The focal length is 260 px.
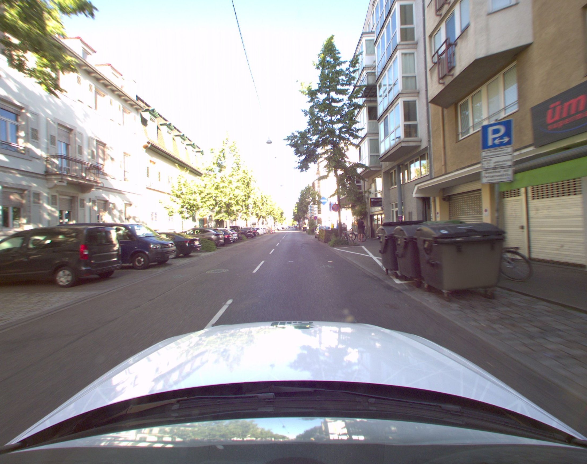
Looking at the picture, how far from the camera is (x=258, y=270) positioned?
8796mm

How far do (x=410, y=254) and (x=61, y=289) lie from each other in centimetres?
931

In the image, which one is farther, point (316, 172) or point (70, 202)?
point (316, 172)

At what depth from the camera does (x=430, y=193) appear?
42.9 ft

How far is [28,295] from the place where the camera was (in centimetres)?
653

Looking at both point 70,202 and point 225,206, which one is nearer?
point 70,202

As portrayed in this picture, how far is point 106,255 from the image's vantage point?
8253mm

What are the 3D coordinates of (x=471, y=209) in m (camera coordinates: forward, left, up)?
(11.49, -7.81, 1.01)

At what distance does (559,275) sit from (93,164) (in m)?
21.7

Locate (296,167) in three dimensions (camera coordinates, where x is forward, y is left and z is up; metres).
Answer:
(18.03, -0.16, 4.48)

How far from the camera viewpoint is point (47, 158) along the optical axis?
12747 mm

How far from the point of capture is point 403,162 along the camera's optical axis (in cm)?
1765

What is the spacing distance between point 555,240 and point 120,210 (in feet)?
74.8

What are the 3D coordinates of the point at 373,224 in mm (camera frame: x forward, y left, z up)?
(24995, -7634, 749)

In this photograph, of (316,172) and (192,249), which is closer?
(192,249)

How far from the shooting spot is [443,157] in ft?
40.5

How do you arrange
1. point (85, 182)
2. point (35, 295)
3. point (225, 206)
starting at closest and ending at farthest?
point (35, 295) < point (85, 182) < point (225, 206)

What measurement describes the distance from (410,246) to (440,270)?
3.47ft

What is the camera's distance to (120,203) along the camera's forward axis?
18.3 metres

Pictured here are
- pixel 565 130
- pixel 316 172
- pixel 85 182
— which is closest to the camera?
pixel 565 130

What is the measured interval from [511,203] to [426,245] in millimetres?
6668

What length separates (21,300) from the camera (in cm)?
606

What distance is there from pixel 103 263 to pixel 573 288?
1168 centimetres
